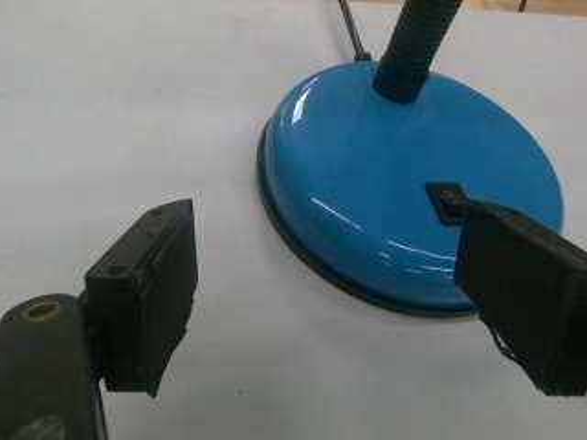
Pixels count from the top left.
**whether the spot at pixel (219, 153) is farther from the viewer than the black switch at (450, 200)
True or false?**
True

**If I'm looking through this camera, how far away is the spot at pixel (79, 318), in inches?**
2.4 in or so.

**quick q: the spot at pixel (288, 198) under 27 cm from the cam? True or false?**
True

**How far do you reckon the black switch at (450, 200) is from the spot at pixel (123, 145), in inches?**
Roughly 5.7 in in a straight line.

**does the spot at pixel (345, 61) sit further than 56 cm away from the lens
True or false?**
False

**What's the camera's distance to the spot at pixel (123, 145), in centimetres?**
18.3 cm, roughly.

